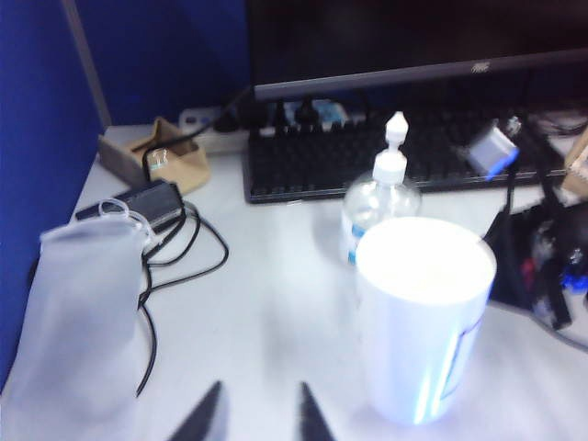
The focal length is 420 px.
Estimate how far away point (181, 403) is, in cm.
35.7
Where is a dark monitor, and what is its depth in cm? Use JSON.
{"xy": [310, 46], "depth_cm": 48.5}
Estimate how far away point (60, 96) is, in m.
0.532
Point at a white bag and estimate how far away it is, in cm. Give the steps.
Location: (72, 381)
Edge pixels: (24, 321), (133, 330)
Size in pixels = sqrt((133 - 24)^2 + (330 - 321)^2) = 109 px
True size ≈ 9.5 cm
Depth = focal length * true size / size in pixels = 420 * 9.5 / 109 = 36.6 cm
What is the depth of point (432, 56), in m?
0.536
